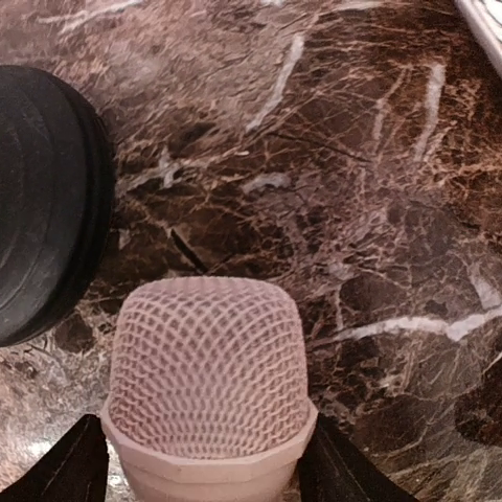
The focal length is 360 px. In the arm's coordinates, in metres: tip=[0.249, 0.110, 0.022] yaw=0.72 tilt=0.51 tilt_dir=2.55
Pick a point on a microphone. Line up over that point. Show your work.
Microphone: at (209, 413)
Going straight down, the gripper lands at: (203, 433)
Gap right in the picture ≈ 0.004 m
Gap up in the picture ≈ 0.017 m
Picture right, in the arm's axes = (cos(yaw), sin(yaw)) = (cos(0.72), sin(0.72)) = (0.752, 0.659)
Picture up, in the arm's axes = (-sin(yaw), cos(yaw)) = (-0.659, 0.752)
Move = gap right × picture right + gap up × picture up = 0.004 × (0.752, 0.659) + 0.017 × (-0.659, 0.752) = (-0.008, 0.015) m
Target = tip + move = (0.249, 0.110) + (-0.008, 0.015) = (0.241, 0.125) m
Length of the move = √((-0.008)² + 0.015²) = 0.017 m
Lined up already (within 0.02 m)? 0.017 < 0.02, so yes
